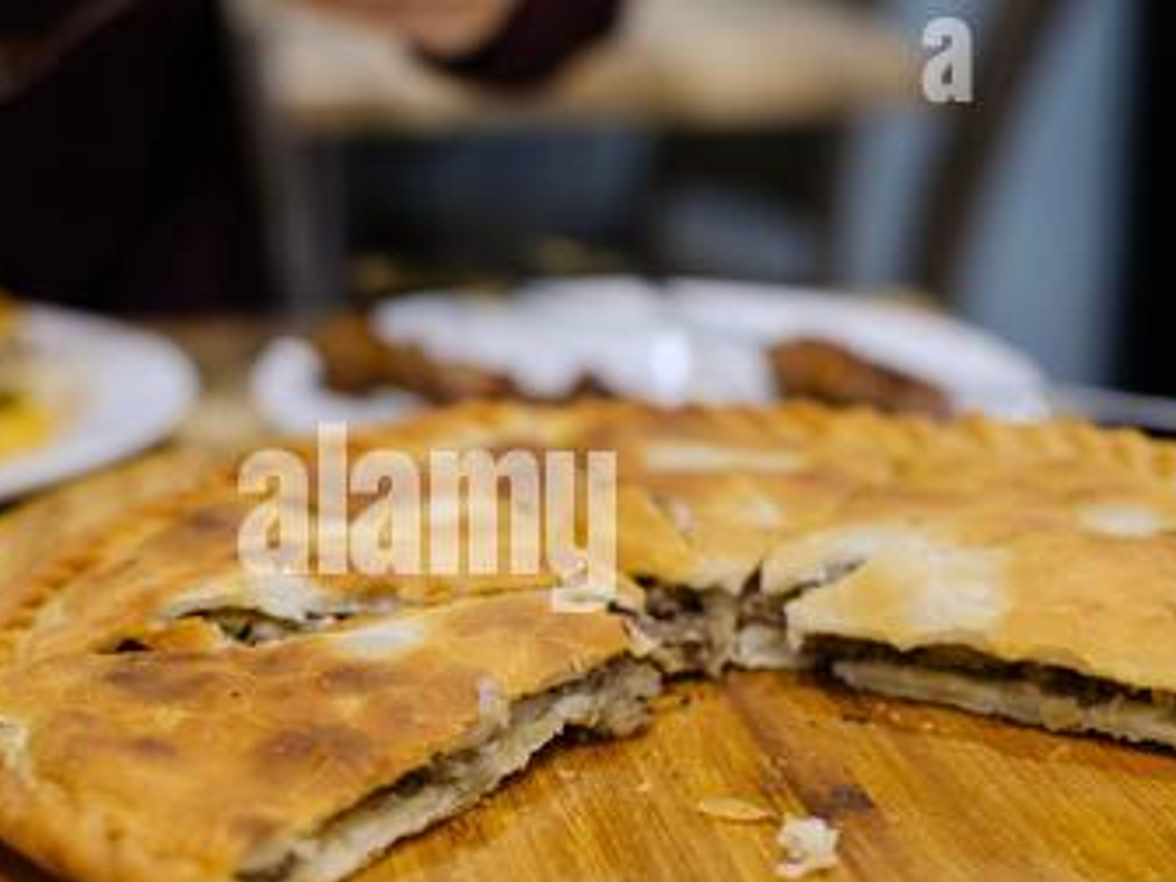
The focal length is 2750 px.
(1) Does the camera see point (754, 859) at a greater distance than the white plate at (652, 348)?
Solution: no
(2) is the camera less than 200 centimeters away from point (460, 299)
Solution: yes
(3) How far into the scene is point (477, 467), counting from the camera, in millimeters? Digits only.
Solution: 777
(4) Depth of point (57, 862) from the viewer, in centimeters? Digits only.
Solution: 59.8
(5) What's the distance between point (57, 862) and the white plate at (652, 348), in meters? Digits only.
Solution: 0.409
